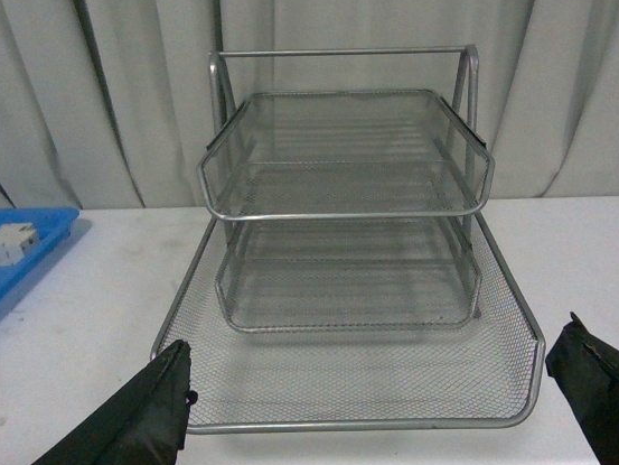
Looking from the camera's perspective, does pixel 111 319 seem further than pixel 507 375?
Yes

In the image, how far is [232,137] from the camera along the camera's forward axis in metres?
0.524

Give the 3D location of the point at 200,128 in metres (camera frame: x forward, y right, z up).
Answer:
(0.651, -0.157, 0.151)

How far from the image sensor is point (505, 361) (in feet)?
0.949

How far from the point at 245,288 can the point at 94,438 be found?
1.569 feet

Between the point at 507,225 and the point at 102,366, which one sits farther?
the point at 507,225

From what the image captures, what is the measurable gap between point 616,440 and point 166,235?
0.646 meters

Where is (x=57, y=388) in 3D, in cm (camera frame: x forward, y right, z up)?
(43.0, -24.4, -15.1)

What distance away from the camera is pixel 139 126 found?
2.149ft

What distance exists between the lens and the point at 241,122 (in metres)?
0.574

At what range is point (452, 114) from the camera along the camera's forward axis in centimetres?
49.5

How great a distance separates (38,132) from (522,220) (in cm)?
73.4

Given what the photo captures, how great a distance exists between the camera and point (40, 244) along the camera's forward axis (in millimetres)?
606

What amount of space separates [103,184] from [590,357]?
740mm

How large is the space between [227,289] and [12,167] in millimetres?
471

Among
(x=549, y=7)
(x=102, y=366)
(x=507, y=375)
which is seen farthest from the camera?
(x=549, y=7)

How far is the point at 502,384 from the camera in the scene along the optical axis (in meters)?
0.277

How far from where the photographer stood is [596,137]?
64.1cm

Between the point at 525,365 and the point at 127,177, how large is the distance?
0.630 meters

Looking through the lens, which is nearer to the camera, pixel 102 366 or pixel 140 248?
pixel 102 366

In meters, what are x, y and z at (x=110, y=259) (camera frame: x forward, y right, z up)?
(0.620, -0.276, -0.037)

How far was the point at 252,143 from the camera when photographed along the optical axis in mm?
640

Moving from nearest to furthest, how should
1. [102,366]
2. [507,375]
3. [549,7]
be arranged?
1. [507,375]
2. [102,366]
3. [549,7]
